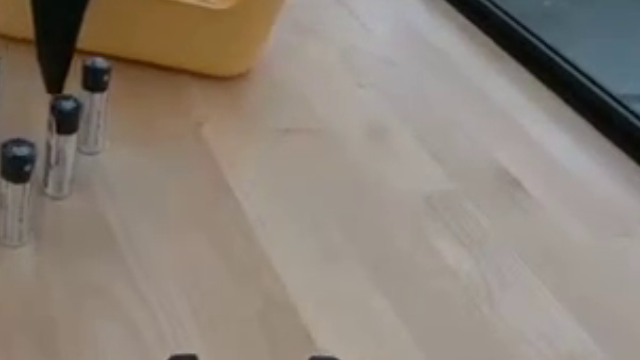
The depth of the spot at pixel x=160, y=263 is 293 mm.
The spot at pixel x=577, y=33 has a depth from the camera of 3050 mm.
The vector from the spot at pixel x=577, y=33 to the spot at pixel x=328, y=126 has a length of 2855 mm.
